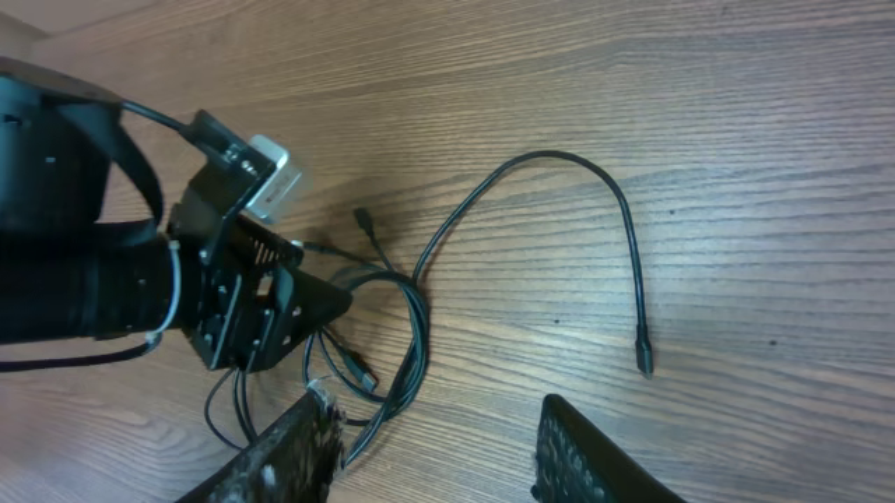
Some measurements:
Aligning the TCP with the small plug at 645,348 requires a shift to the right.
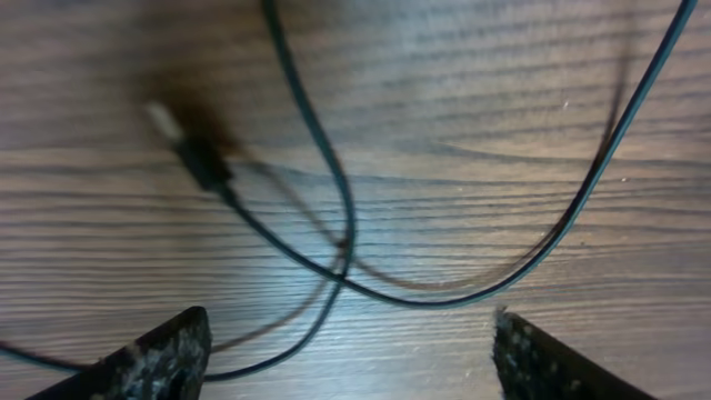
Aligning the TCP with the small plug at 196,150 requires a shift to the left.
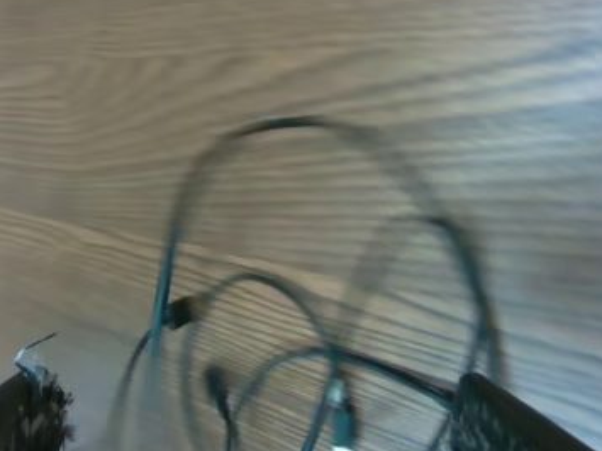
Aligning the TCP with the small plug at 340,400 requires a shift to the right.
